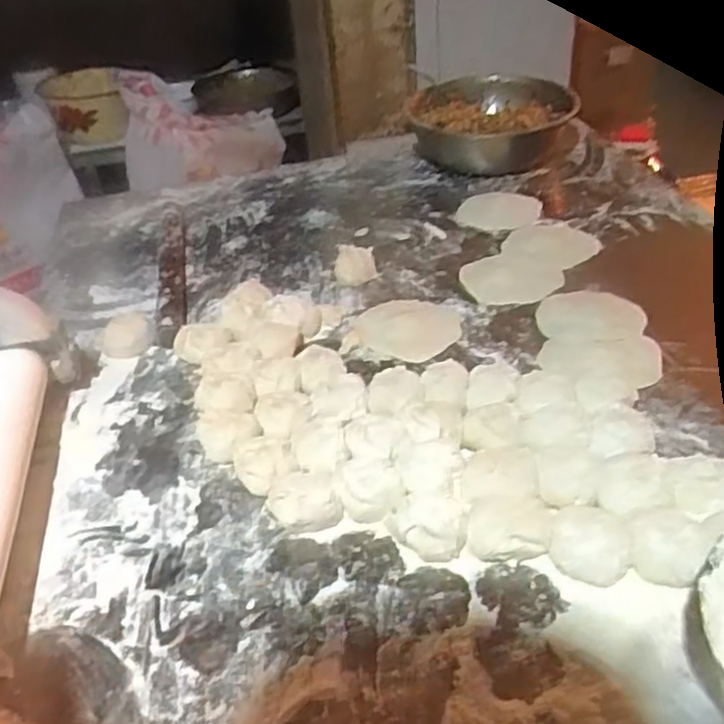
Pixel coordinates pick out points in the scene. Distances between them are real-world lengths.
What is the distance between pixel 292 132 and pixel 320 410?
1.136m

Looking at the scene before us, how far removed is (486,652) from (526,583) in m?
0.060

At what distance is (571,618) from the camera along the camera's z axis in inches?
18.11

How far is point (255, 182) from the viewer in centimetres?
101.4

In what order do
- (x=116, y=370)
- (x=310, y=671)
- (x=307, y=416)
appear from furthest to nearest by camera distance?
(x=116, y=370) > (x=307, y=416) > (x=310, y=671)

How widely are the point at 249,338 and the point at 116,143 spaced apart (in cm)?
109.3

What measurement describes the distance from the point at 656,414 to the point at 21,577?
20.25 inches

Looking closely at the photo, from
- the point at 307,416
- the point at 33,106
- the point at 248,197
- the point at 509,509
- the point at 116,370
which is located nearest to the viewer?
the point at 509,509

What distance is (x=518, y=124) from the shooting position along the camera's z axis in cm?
95.1

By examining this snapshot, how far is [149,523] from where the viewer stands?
553 mm

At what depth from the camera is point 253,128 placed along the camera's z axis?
1.494 meters

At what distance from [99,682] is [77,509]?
15.7 cm

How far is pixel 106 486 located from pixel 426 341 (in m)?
0.319

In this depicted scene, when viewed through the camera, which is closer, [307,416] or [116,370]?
[307,416]

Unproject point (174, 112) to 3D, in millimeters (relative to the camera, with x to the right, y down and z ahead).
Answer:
(-361, -480, 1371)

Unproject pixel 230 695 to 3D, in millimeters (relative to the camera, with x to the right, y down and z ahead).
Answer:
(-81, 206, 441)

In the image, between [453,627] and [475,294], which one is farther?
[475,294]

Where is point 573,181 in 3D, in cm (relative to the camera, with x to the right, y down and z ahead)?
(28.4, -24.1, 95.7)

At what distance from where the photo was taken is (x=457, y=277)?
2.570 ft

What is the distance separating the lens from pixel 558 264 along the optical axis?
775mm

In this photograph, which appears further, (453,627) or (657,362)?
(657,362)

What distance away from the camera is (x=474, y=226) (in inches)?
34.02

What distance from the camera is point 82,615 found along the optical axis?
49.4 centimetres
